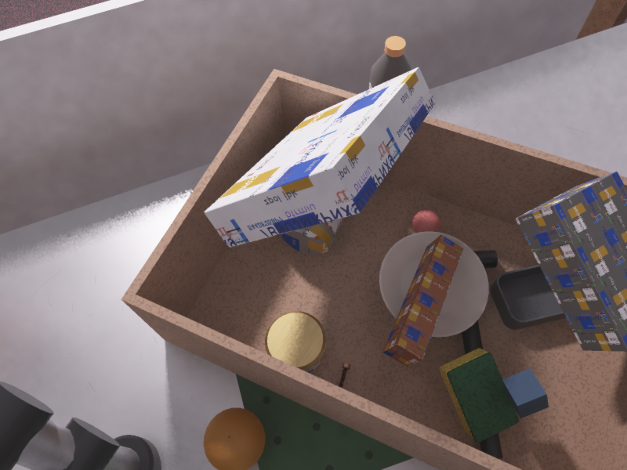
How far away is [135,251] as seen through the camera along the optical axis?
2.629 ft

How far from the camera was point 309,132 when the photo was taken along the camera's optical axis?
642 mm

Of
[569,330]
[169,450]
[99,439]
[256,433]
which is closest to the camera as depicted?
[99,439]

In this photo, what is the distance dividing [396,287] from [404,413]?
171mm

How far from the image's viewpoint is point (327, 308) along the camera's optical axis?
0.74 meters

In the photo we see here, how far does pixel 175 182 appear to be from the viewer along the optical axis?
861 millimetres

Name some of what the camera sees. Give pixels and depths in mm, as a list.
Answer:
- ball (425, 222): 757 mm
- tray (525, 298): 733 mm
- can (296, 340): 684 mm
- box (324, 164): 474 mm

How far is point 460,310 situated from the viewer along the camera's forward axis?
0.70 m

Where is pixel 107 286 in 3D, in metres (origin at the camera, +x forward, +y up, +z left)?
(0.774, -0.080, 0.320)

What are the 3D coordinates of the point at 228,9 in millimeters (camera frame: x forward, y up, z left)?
(772, 350, 132)

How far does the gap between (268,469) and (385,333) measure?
24.1 centimetres

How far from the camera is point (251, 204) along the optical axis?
528mm

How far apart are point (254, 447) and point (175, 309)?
218 mm

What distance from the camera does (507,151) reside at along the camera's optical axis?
666mm

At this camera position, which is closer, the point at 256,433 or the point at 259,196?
the point at 259,196

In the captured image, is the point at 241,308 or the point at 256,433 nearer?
the point at 256,433

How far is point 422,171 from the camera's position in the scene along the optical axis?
0.78 meters

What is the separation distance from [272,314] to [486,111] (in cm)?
53.8
